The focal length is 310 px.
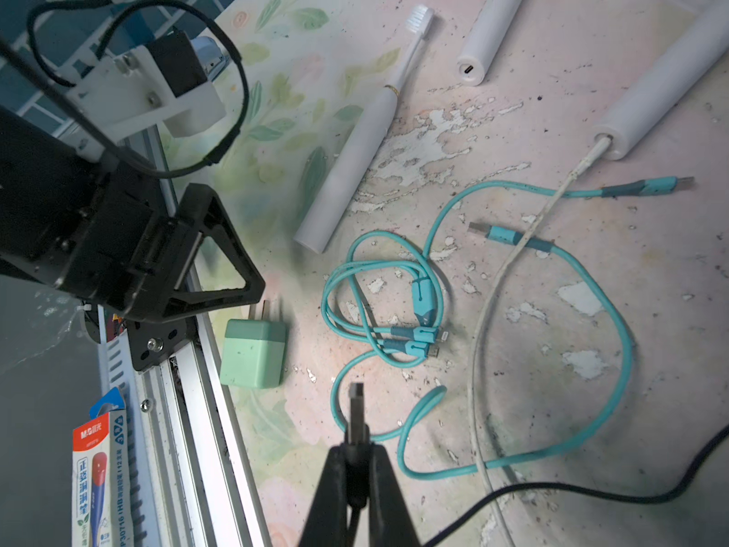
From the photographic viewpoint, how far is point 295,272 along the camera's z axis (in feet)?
0.834

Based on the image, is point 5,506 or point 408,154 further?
point 5,506

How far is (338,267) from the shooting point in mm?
218

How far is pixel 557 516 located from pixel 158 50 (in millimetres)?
288

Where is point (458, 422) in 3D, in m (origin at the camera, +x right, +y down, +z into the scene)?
(0.056, 0.084, 0.187)

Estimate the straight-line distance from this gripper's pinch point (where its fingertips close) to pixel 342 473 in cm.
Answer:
1.5

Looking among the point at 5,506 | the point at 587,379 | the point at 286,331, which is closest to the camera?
the point at 587,379

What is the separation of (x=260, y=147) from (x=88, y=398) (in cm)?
29.2

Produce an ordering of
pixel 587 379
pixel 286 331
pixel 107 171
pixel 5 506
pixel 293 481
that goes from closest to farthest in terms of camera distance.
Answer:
pixel 107 171 → pixel 587 379 → pixel 293 481 → pixel 286 331 → pixel 5 506

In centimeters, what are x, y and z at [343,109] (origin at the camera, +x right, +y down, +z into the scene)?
(-2.0, -14.0, 28.6)

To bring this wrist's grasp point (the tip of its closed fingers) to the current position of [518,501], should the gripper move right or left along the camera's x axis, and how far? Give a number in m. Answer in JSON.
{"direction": "right", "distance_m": 0.087}

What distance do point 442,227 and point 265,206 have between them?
162 mm

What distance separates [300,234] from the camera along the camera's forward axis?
0.805 ft

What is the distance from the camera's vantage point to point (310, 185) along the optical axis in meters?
0.275

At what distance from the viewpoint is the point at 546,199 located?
20.7 cm

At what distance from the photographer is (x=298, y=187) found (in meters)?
0.278

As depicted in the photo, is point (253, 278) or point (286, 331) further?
point (286, 331)

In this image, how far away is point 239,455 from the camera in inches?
8.91

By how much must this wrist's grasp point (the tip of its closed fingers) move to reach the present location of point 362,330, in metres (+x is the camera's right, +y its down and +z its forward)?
(0.002, -0.015, 0.125)

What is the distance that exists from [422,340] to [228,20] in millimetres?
436

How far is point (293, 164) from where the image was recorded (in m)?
0.287

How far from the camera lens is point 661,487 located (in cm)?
15.2

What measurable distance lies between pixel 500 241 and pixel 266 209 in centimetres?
19.9

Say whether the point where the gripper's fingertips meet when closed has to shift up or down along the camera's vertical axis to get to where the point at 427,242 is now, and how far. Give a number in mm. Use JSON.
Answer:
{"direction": "up", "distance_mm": 73}

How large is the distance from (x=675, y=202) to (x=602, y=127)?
57 millimetres

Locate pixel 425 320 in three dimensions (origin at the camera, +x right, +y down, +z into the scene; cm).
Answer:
(4.0, 2.9, 20.3)

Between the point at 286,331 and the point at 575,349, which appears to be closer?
the point at 575,349
